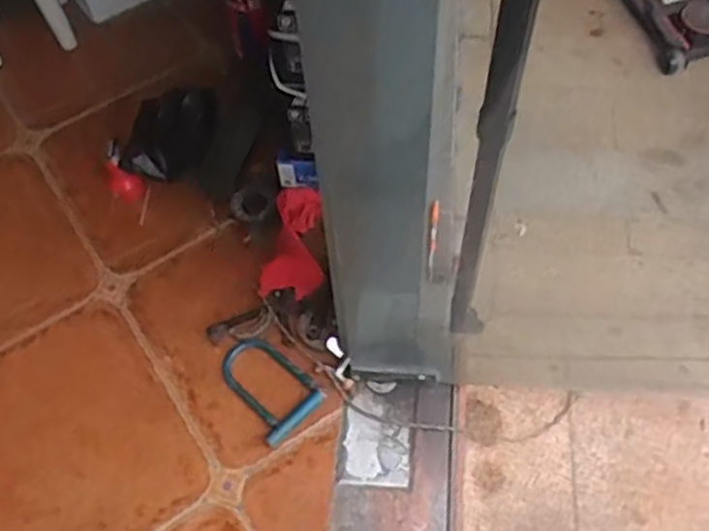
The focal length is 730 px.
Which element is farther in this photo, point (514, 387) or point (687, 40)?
point (687, 40)

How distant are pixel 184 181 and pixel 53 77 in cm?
49.7

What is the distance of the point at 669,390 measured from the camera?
1402mm

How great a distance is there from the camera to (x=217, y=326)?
140.9 cm

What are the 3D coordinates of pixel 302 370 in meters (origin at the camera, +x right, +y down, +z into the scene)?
(-0.095, 0.192, 1.335)

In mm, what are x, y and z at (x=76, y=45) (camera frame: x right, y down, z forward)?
(-653, -516, 1713)

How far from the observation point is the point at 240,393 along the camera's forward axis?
132.5 cm

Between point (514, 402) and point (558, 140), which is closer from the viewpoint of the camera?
point (514, 402)

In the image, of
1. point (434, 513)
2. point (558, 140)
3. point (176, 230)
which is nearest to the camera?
point (434, 513)

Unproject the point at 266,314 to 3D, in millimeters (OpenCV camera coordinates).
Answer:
(-164, 92, 1370)

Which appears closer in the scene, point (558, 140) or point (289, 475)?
point (289, 475)

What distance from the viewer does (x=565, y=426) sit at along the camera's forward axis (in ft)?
4.471

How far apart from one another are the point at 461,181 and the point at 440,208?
12.0cm

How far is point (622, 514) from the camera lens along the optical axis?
128.3 centimetres

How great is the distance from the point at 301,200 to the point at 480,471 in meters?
0.593

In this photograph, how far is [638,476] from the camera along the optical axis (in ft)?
4.308

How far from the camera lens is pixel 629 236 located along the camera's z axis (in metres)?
1.563

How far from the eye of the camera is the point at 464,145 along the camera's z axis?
5.076 feet

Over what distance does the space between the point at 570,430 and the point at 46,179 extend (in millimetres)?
1201

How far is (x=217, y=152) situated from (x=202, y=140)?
3.8 centimetres

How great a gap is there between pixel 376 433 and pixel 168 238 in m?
0.597

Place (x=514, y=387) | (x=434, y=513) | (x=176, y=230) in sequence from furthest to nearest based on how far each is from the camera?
(x=176, y=230)
(x=514, y=387)
(x=434, y=513)

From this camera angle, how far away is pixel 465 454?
133.2 centimetres
